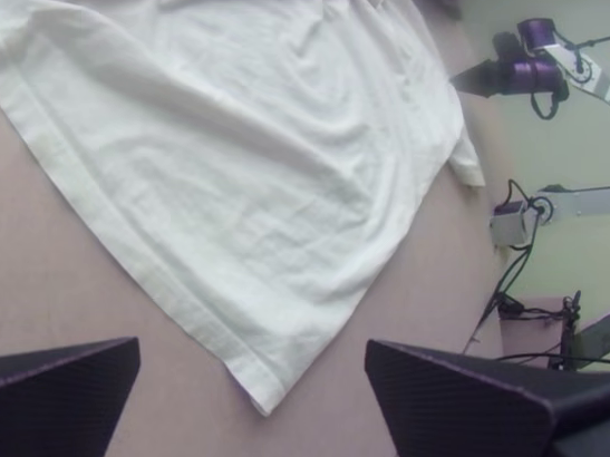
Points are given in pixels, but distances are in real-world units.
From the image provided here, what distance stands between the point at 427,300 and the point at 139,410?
0.344 metres

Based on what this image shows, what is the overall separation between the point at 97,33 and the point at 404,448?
0.289 metres

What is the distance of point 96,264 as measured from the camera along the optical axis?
0.666ft

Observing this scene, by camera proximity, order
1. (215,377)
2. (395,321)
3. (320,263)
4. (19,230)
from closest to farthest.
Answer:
(19,230)
(215,377)
(320,263)
(395,321)

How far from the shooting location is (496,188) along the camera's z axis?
0.679 meters

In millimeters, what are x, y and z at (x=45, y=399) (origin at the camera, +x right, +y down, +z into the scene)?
(-46, 31, 53)

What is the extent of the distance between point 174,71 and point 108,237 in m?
0.131

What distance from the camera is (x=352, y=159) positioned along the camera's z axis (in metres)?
0.378

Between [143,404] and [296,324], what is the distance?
127mm

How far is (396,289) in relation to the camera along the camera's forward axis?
1.303ft

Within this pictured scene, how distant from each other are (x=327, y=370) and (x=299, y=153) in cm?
18.9

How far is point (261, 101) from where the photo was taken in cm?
30.9

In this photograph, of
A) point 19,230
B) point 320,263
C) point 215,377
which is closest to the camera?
point 19,230

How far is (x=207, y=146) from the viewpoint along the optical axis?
0.267 meters

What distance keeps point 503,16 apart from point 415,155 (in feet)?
5.349

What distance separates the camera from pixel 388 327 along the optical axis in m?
0.382

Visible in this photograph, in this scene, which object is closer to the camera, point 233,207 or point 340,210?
point 233,207

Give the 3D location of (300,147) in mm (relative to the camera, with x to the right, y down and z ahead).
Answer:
(-3, -70, 327)

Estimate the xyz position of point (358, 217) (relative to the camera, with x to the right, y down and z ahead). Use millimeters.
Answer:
(52, -10, 369)

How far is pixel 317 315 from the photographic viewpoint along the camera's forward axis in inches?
12.26

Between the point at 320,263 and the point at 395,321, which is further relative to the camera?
the point at 395,321

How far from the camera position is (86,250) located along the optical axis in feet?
0.657

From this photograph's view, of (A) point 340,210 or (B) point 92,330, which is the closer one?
(B) point 92,330
